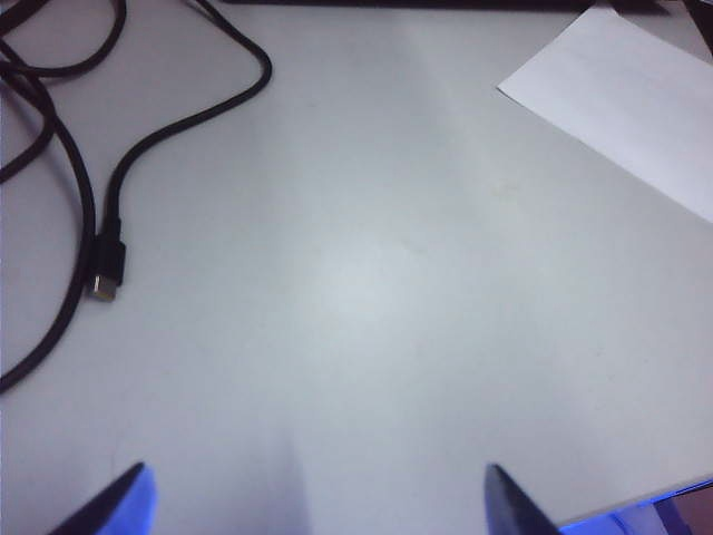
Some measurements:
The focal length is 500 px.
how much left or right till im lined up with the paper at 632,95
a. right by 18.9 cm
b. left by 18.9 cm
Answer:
a.
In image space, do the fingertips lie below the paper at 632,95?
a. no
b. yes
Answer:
b.
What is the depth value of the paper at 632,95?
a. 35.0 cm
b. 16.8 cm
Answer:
a.
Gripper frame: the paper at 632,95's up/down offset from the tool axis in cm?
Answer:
up by 1.4 cm
